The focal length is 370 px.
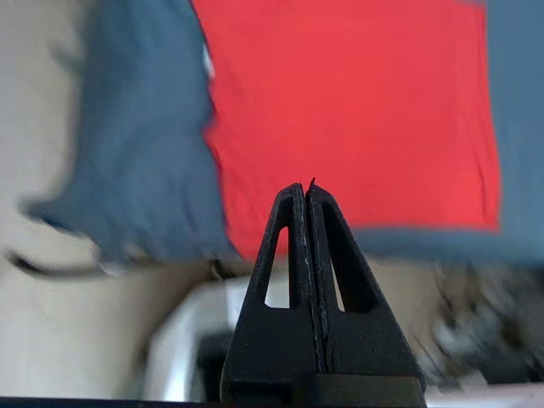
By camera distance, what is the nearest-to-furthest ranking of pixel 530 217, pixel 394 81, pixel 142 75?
pixel 142 75 → pixel 394 81 → pixel 530 217

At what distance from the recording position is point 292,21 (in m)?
0.555

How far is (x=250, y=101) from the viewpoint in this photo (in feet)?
1.658

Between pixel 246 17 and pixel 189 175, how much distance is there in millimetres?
239

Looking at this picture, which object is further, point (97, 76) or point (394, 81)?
point (394, 81)

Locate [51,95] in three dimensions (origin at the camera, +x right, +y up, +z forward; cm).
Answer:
(-62.1, 30.6, 103.9)

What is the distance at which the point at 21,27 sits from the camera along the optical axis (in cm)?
102.9

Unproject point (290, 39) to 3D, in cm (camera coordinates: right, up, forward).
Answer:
(2.7, 24.4, 55.1)

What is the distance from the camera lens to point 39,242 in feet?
3.080

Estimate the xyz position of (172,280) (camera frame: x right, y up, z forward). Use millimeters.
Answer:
(-276, -211, 1022)

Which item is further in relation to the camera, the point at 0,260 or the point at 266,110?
the point at 0,260

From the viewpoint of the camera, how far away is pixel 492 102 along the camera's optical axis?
80.5 centimetres

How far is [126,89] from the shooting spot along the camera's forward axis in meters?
0.450

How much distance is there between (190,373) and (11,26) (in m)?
1.039

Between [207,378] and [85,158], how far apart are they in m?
0.559

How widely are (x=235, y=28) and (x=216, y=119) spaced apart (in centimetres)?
13.5

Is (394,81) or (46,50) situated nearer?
(394,81)

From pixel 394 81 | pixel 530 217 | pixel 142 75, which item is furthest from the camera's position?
pixel 530 217

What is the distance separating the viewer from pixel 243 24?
51.4 cm

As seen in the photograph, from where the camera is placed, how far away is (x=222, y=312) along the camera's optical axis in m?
0.834

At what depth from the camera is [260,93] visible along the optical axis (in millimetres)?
515

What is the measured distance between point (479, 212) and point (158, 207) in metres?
0.629

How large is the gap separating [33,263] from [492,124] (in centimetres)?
112.9
